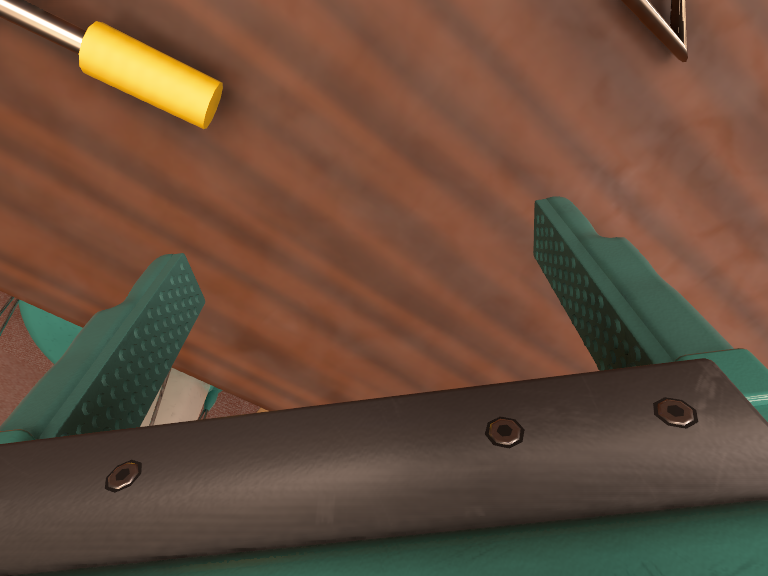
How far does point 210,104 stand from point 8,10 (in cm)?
9.4

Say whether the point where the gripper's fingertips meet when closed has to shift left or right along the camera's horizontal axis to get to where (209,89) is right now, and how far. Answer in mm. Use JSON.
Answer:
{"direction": "left", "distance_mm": 80}

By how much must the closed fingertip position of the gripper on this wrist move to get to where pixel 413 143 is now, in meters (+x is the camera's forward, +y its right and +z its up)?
(0.120, 0.025, 0.073)

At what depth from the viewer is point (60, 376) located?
0.104 meters

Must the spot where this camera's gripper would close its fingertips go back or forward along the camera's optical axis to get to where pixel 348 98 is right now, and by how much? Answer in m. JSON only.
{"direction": "forward", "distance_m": 0.106}

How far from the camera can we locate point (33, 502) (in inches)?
2.40

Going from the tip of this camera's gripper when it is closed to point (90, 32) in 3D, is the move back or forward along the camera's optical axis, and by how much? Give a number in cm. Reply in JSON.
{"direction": "forward", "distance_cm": 6.7}

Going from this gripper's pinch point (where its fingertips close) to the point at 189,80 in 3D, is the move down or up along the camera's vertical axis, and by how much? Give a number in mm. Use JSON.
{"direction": "up", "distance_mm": 92}

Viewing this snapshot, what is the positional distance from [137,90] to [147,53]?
1.8 cm

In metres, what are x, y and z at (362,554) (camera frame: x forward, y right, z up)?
(0.049, -0.002, -0.028)

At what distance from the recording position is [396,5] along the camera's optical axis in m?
0.234

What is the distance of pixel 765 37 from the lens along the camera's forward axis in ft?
0.802

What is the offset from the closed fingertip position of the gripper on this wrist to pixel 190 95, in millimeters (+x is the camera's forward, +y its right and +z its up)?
(80, -88, 84)

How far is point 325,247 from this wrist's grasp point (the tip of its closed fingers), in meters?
0.162

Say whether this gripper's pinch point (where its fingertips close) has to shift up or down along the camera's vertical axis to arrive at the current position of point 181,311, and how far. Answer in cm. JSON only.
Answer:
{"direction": "down", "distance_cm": 1.8}

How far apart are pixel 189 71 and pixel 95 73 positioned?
0.143 ft

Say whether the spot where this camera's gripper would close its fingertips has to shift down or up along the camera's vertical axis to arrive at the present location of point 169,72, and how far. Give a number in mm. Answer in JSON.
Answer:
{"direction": "up", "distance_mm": 94}

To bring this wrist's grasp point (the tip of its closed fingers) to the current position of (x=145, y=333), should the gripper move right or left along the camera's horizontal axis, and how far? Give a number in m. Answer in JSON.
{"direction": "left", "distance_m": 0.055}

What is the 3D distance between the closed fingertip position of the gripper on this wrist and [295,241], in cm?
16.4

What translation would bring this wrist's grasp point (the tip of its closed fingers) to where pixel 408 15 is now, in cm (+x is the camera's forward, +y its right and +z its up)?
(8.4, 2.0, 12.6)
